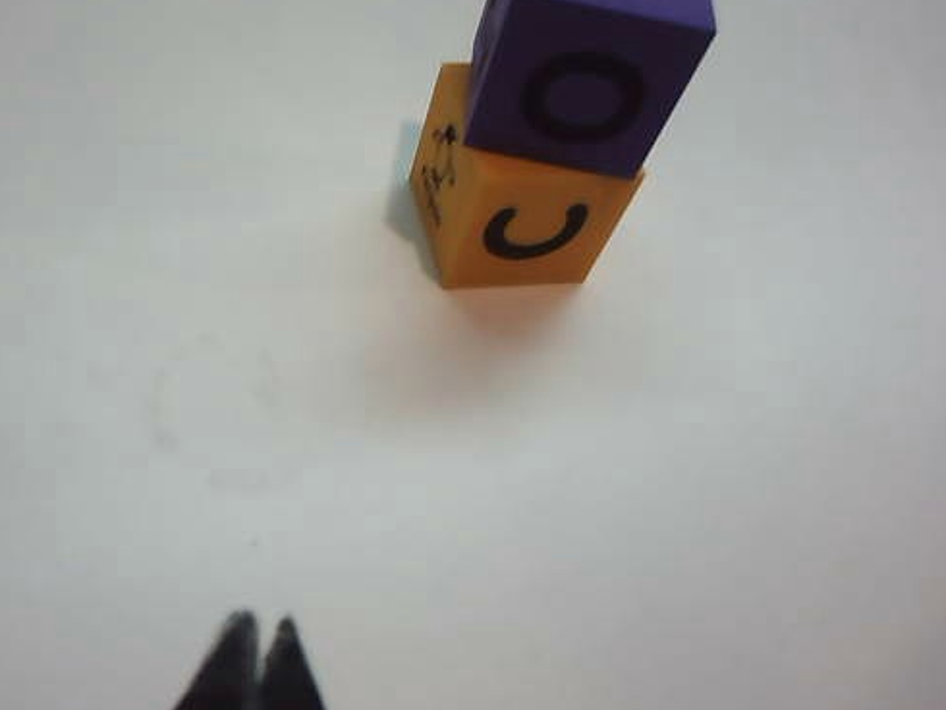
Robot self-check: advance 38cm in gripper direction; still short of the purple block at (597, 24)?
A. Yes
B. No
B. No
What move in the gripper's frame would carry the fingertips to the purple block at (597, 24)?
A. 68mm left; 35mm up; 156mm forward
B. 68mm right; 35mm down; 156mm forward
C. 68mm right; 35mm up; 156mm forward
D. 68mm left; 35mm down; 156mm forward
C. 68mm right; 35mm up; 156mm forward
